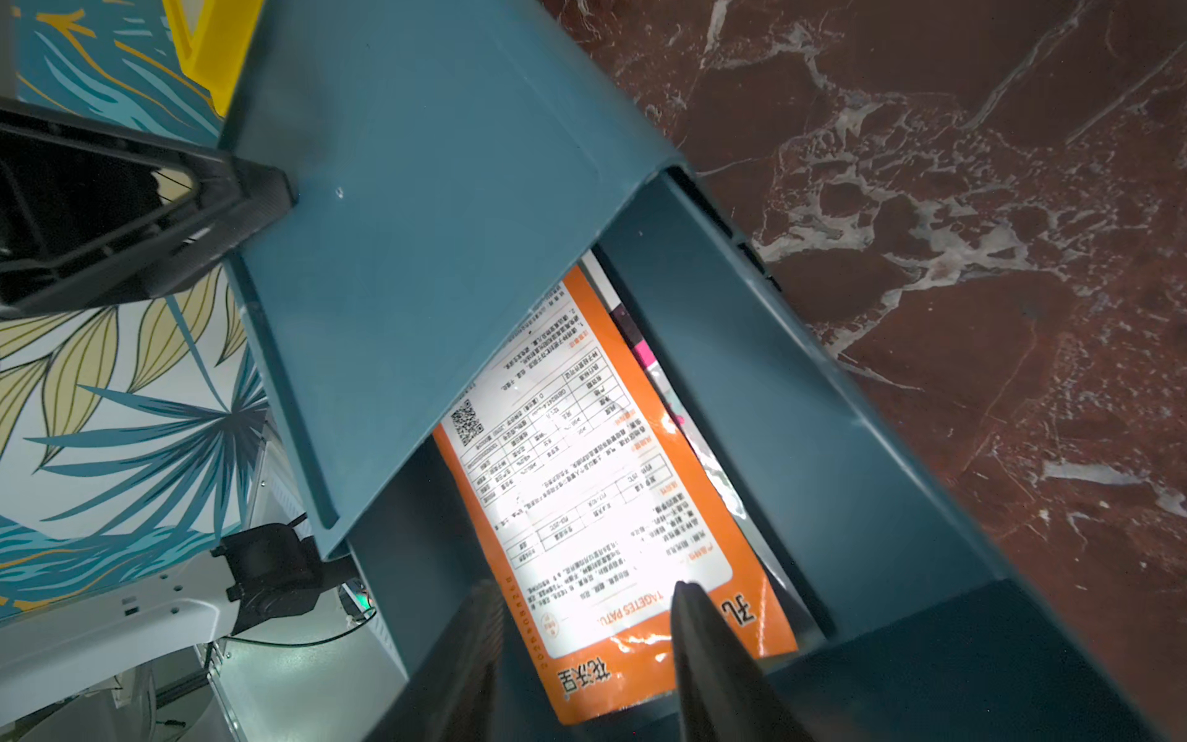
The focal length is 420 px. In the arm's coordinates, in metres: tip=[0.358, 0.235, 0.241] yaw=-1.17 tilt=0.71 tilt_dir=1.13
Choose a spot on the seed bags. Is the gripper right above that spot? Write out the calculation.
Seed bags: pixel (597, 489)
Going straight down, the gripper lands at: (679, 517)
Offset right in the picture ≈ -0.034 m
Offset up in the picture ≈ 0.006 m
Picture right, in the arm's axes = (cos(yaw), sin(yaw)) = (cos(-1.17), sin(-1.17)) = (0.390, -0.921)
Picture up, in the arm's axes = (-sin(yaw), cos(yaw)) = (0.921, 0.390)
Move = offset right · picture right + offset up · picture up = -0.034 · (0.390, -0.921) + 0.006 · (0.921, 0.390) = (-0.008, 0.034) m
New position = tip + move = (0.358, 0.235) + (-0.008, 0.034) = (0.350, 0.269) m
Distance to move = √((-0.008)² + 0.034²) = 0.035 m
Lined up (within 0.02 m)? 0.035 ≥ 0.02, so no
